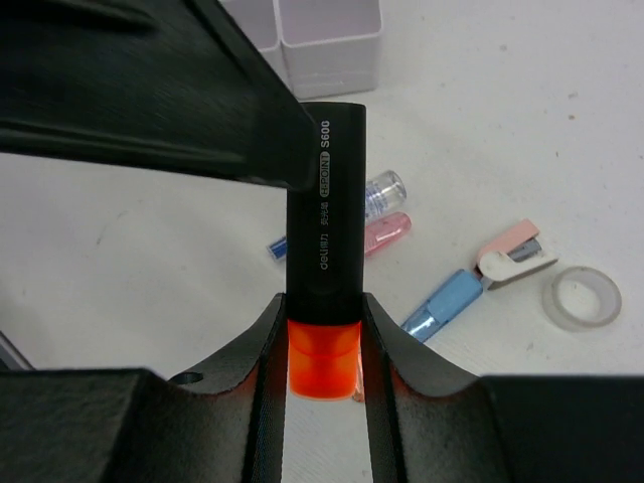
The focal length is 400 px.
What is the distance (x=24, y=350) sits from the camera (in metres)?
0.353

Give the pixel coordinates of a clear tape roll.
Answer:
[582, 298]

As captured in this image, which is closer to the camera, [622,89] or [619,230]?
[619,230]

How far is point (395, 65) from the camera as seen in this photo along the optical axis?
431 millimetres

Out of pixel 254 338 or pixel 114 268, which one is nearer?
pixel 254 338

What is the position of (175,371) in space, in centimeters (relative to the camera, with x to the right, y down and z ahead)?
(-13.0, 10.5, 33.2)

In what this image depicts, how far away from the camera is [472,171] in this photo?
1.225ft

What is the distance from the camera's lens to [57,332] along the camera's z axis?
355mm

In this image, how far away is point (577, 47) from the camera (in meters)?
0.415

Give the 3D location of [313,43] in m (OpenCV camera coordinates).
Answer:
(-0.015, -0.185, 0.357)

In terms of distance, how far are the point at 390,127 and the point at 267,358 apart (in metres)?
0.355

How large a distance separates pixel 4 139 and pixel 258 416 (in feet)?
0.202

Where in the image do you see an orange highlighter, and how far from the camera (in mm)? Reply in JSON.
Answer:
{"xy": [324, 358], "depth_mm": 139}

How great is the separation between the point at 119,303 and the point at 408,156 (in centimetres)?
30.5

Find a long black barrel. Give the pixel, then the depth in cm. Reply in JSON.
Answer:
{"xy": [324, 201], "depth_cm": 12.7}

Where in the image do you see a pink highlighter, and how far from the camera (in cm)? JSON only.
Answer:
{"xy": [388, 231], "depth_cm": 34.7}

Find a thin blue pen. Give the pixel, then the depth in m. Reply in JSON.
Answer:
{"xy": [274, 245], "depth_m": 0.345}

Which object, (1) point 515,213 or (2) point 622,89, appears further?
(2) point 622,89

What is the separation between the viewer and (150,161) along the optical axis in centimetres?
6.8

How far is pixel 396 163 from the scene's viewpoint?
0.385m

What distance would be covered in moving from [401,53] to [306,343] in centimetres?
39.8

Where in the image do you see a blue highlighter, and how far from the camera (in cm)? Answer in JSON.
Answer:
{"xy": [443, 305], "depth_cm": 31.5}

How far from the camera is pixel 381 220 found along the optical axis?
1.156 ft
